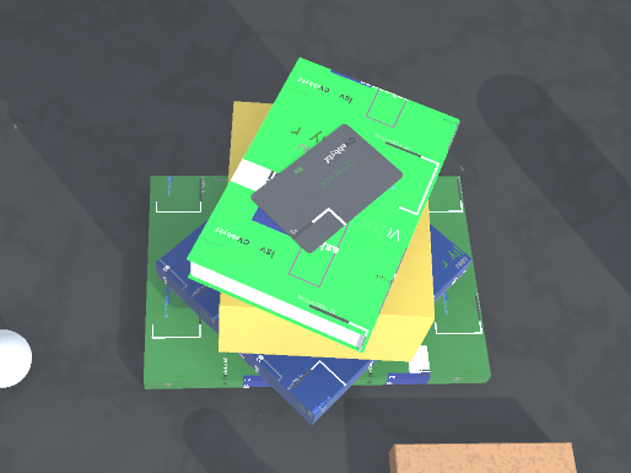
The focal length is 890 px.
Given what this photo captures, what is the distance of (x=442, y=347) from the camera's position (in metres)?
0.656

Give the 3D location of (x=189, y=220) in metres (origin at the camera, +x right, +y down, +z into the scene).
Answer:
(-0.097, -0.012, 0.685)

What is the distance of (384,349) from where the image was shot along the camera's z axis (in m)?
0.602

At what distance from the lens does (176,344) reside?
0.636 m

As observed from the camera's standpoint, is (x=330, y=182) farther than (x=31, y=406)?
No

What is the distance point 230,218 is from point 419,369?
195 millimetres

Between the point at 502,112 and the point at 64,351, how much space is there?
0.420 metres

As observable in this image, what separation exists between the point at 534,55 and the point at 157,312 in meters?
0.420

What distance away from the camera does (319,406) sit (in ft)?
1.971

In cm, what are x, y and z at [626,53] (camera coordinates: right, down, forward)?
(28.7, -16.9, 83.0)

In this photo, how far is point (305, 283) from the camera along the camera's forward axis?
52.9cm

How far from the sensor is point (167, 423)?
2.045 ft

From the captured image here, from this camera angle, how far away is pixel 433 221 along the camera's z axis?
2.317 feet

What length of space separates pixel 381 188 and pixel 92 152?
276 mm

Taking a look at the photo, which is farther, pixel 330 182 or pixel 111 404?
pixel 111 404

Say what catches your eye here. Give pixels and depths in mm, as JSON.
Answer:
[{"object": "card", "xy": [327, 187], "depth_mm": 561}, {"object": "ball", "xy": [1, 359], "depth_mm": 594}, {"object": "book", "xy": [360, 250], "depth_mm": 543}]

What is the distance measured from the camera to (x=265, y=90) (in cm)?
77.0
